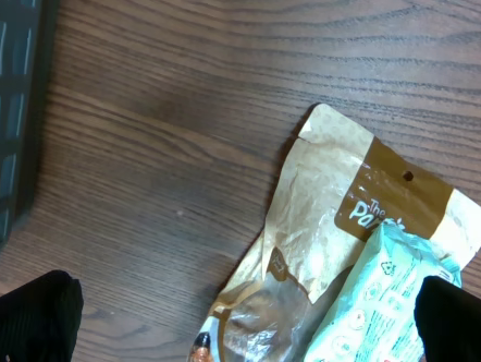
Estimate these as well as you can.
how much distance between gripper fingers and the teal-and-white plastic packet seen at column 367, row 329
Something like 6.1 inches.
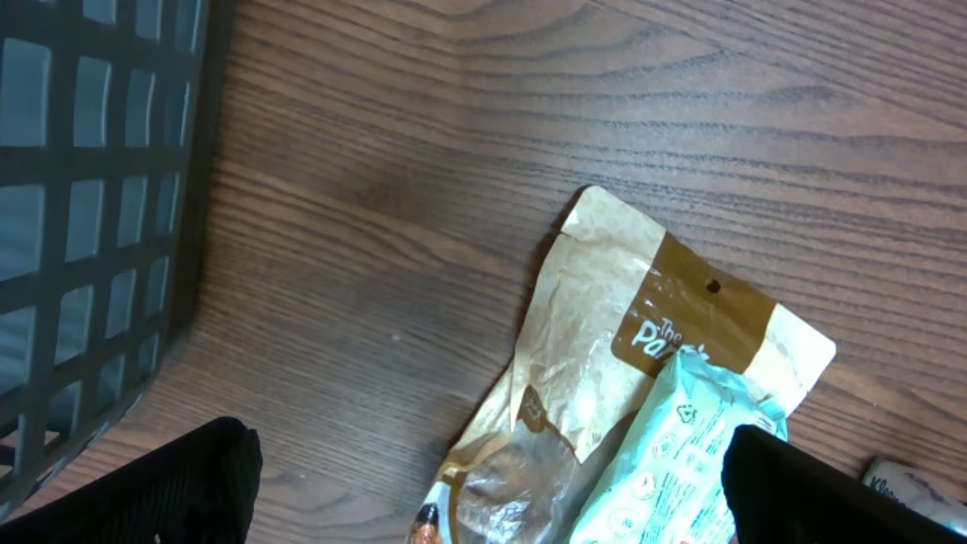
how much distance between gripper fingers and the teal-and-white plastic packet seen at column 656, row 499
Something like 6.1 inches.
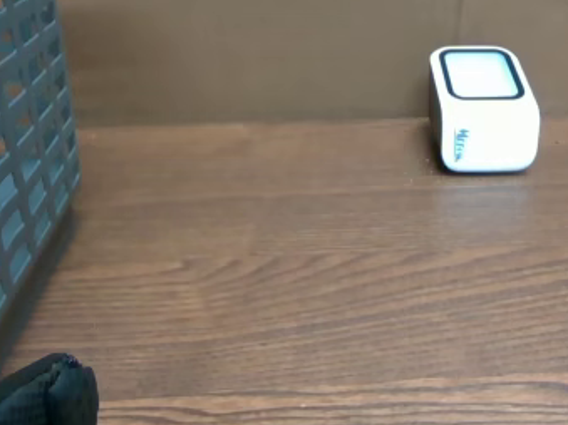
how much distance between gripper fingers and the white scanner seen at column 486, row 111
Something like 16.7 inches.
